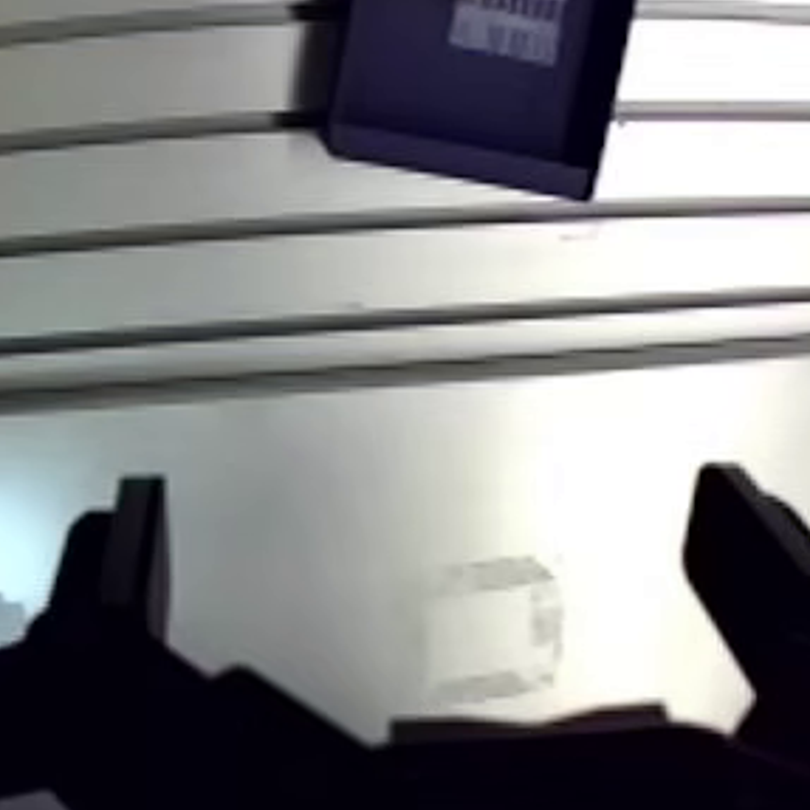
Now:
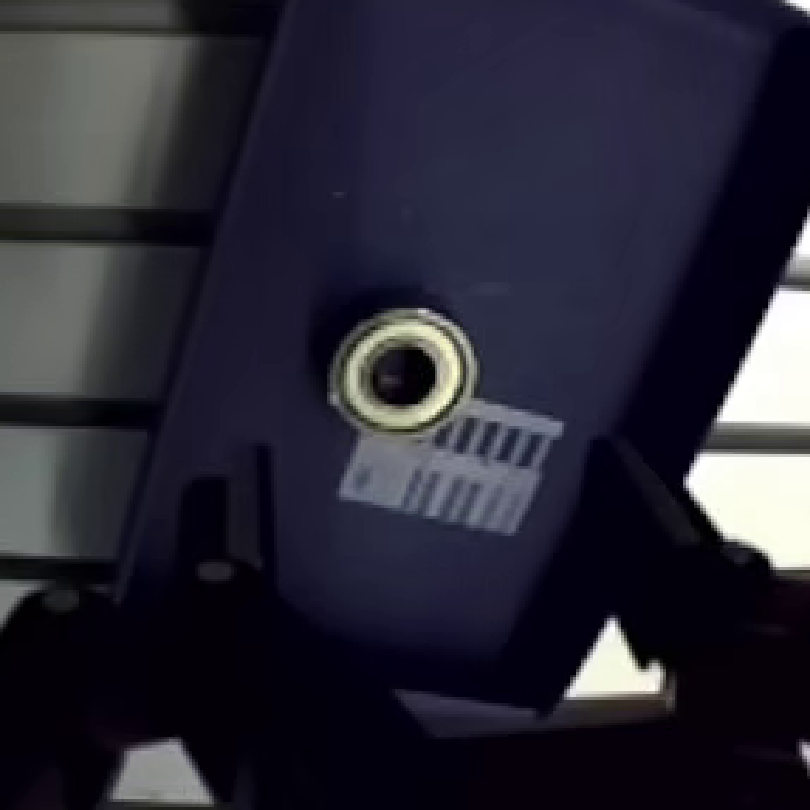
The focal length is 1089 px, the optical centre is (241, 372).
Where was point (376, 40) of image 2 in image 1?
out of view
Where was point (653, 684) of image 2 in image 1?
[667, 190]
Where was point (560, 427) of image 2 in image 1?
out of view
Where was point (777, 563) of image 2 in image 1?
[723, 95]
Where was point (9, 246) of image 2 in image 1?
out of view
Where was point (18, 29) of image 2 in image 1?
out of view
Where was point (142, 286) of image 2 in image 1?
out of view
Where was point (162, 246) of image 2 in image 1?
out of view
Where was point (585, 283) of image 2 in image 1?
out of view
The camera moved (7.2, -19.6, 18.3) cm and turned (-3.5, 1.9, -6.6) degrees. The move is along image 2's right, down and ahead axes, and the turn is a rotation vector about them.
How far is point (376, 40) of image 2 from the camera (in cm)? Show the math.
Same point in image 1: out of view, so can't triangulate
Depth ≈ 22.6 cm
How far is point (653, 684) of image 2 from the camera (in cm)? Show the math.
Same point in image 1: (667, 190)
Lens distortion: too large to triangulate
Depth ≈ 31.9 cm
